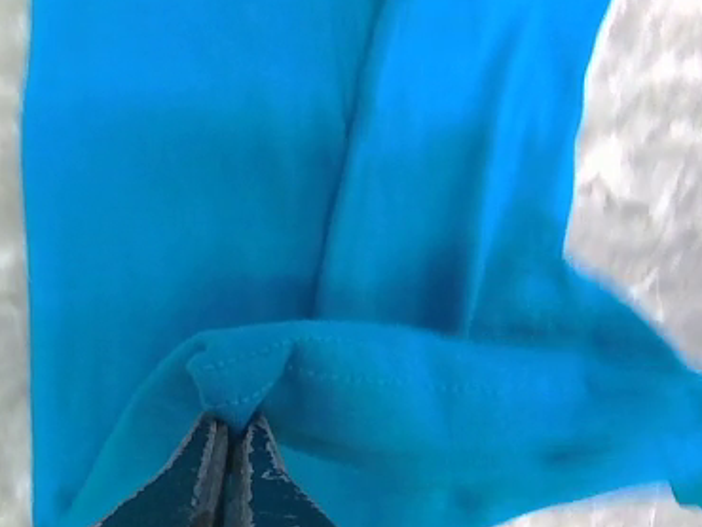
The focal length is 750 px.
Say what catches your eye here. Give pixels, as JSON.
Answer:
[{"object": "pinched cloth", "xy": [241, 372]}]

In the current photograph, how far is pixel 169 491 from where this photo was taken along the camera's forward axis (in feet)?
0.314

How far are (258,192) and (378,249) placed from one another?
48mm

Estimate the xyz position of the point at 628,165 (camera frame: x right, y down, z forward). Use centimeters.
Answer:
(11.4, -3.9, 32.6)

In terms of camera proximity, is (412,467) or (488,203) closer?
(412,467)

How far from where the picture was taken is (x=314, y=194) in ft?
0.811

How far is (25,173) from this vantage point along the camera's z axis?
0.203m

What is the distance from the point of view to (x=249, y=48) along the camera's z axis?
22.7cm

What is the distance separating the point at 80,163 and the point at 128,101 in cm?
2.2

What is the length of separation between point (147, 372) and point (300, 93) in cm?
10.0

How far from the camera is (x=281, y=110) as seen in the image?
0.235m

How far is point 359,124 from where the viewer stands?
0.248 m

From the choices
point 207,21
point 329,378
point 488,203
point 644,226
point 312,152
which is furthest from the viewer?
point 644,226

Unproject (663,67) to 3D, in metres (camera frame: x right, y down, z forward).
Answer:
(0.125, -0.078, 0.324)

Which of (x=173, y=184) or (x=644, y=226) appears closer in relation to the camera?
(x=173, y=184)

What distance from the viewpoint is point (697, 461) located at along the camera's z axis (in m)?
0.209

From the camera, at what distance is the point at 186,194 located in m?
0.226

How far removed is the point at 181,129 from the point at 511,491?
0.149 m
